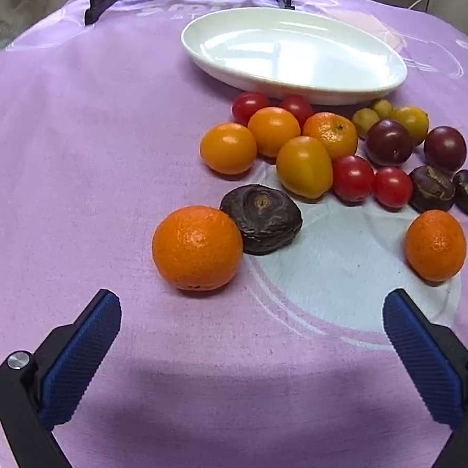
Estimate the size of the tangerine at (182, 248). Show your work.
True span: about 4.4 cm
Endpoints: (150, 248), (243, 248)
Span in the image = 243 - 150 = 93 px
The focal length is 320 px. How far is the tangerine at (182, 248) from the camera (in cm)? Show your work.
Depth = focal length * true span / span in the image = 320 * 4.4 / 93 = 15.1 cm
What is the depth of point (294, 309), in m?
0.16
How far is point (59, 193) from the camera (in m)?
0.20
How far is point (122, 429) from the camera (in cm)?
11.4
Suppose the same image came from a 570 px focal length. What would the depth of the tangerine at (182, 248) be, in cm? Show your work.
Depth = focal length * true span / span in the image = 570 * 4.4 / 93 = 27.0 cm
